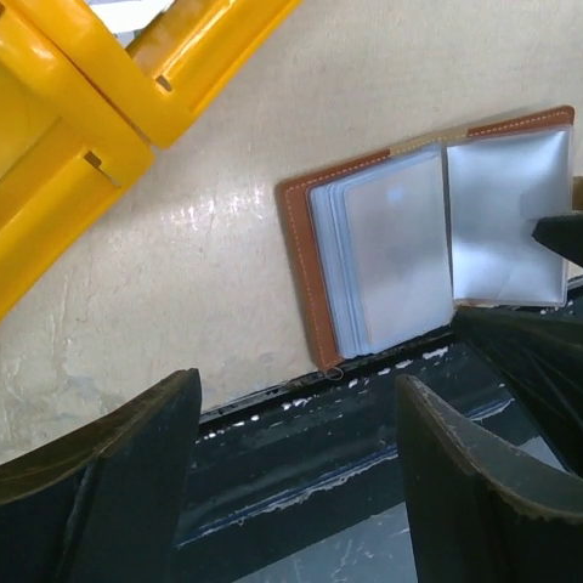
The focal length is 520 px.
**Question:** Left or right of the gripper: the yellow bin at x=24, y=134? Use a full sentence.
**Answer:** Compared with the jaws, the yellow bin is off to the left.

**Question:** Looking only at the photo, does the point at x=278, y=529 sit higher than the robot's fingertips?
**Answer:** No.

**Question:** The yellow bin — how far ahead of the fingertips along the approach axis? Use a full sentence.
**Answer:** The fingertips would draw even with the yellow bin after a forward move of 0.075 m.

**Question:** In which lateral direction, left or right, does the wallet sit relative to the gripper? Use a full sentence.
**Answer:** In this image, the wallet sits on the gripper's right.

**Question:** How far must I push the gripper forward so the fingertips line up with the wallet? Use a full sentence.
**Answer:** Ignoring sideways offset, the wallet is ahead of the fingertips along the tool axis by 0.114 m.

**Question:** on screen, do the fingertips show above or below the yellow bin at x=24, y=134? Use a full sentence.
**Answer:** The fingertips appear below the yellow bin at x=24, y=134 in the picture.

